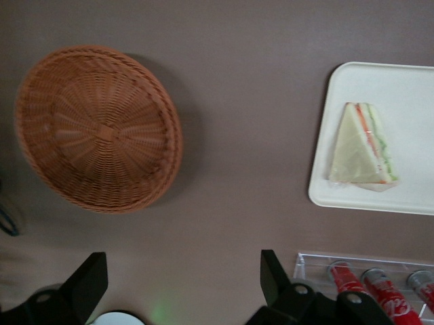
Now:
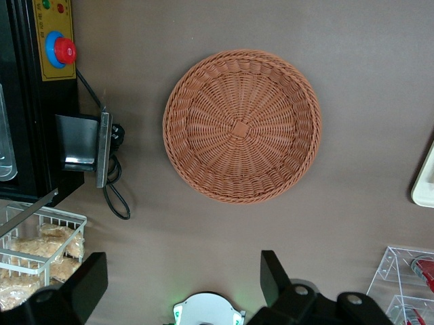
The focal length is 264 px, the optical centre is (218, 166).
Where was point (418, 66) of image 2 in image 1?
[284, 52]
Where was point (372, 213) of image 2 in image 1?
[273, 217]
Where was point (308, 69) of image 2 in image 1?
[168, 63]
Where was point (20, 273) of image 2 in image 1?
out of view
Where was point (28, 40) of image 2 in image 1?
out of view
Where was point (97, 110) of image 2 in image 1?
out of view
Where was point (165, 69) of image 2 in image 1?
[22, 73]
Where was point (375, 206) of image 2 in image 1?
[274, 209]
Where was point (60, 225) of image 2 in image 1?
out of view
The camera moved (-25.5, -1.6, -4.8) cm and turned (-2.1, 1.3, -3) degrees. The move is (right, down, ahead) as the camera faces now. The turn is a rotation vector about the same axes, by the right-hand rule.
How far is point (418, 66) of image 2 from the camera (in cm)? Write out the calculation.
In image 1: (284, 52)
Lens distortion: small
With the camera's turn undone = (284, 52) rotated by (2.1, -1.3, 3) degrees = (285, 45)
Shift in x = 285 - 418 = -133 px
Pixels from centre = 285 - 218 = 67 px
Depth = (focal length * move right - pixels from centre * move ahead) / shift = (264 * (-25.5) - 67 * (-4.8)) / (-133) = (-6732 - (-321.6)) / (-133) = -6410.4 / (-133) = 48.2 cm
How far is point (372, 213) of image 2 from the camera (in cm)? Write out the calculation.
In image 1: (273, 217)
Lens distortion: small
With the camera's turn undone = (273, 217) rotated by (2.1, -1.3, 3) degrees = (264, 209)
Shift in x = 264 - 372 = -108 px
Pixels from centre = 264 - 218 = 46 px
Depth = (focal length * move right - pixels from centre * move ahead) / shift = (264 * (-25.5) - 46 * (-4.8)) / (-108) = (-6732 - (-220.8)) / (-108) = -6511.2 / (-108) = 60.3 cm
